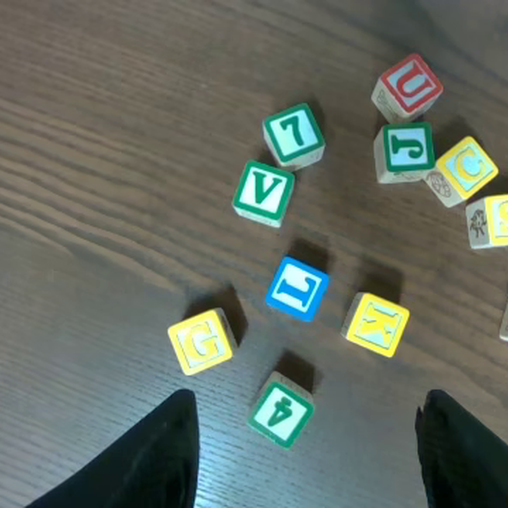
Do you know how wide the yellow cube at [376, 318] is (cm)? 3.3
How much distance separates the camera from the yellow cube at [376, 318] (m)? 0.269
